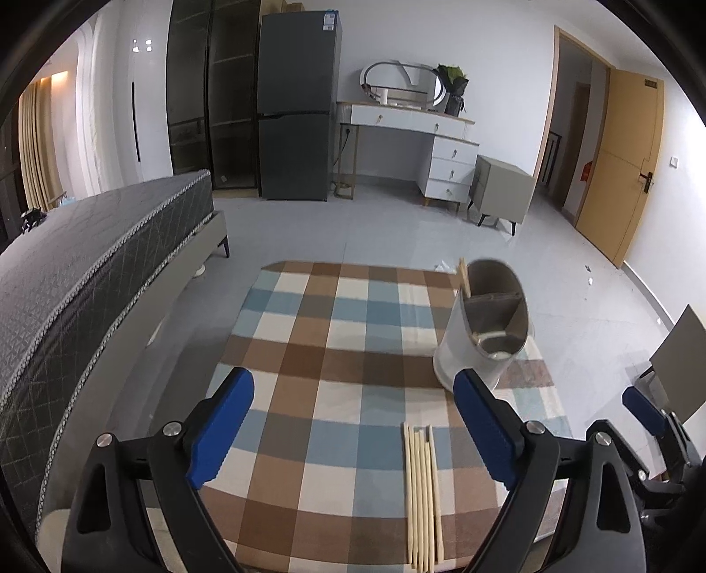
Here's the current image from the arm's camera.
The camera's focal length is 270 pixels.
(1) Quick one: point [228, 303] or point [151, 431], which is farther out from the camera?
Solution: point [228, 303]
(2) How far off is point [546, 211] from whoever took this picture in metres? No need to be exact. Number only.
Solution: 2.4
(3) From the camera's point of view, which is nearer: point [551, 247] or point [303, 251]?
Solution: point [303, 251]
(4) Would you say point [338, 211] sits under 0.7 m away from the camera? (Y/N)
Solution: N
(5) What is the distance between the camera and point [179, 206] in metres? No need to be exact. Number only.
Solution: 0.8
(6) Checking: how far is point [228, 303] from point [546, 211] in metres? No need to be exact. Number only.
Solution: 3.2
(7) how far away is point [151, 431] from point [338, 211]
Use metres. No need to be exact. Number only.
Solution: 1.6
